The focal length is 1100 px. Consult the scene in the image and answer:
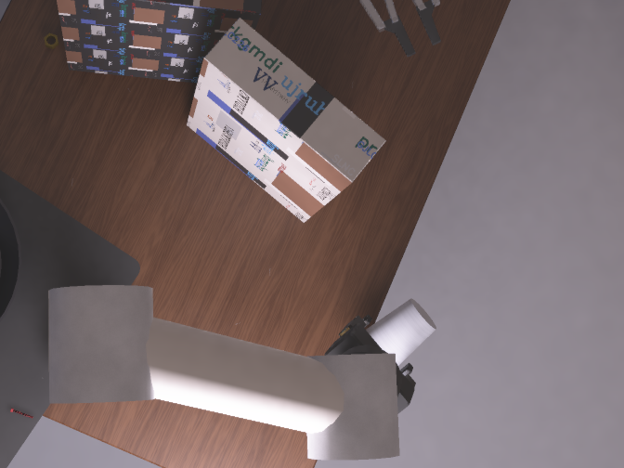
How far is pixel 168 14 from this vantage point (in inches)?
44.13

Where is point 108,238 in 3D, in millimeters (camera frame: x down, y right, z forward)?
(5, -248, 1333)

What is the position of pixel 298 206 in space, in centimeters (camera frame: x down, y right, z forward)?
(-3.3, -1.6, 132.3)

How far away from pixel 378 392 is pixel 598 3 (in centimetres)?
169.3

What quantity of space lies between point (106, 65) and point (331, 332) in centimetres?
42.6

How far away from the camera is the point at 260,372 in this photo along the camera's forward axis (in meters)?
0.919

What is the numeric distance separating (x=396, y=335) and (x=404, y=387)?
0.498 ft

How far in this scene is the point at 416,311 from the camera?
126.2 cm

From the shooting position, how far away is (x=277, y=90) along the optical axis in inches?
42.73

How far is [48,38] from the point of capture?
4.430ft

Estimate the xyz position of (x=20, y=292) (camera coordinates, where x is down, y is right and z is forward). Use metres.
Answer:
(0.069, -0.347, 1.307)

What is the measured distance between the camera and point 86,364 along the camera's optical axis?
2.777 feet

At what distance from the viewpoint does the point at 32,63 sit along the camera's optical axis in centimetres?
134.4

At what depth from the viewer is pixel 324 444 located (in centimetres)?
95.8

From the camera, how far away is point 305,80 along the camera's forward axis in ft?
3.582
